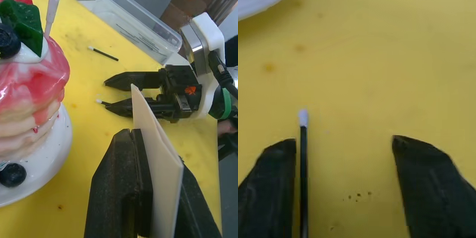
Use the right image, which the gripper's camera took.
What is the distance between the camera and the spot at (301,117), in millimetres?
111 millimetres
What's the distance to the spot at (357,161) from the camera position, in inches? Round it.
4 inches
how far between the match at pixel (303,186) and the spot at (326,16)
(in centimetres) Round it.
9 centimetres
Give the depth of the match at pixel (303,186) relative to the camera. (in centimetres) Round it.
10 centimetres
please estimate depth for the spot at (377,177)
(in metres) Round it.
0.11 metres
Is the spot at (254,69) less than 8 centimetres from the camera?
No
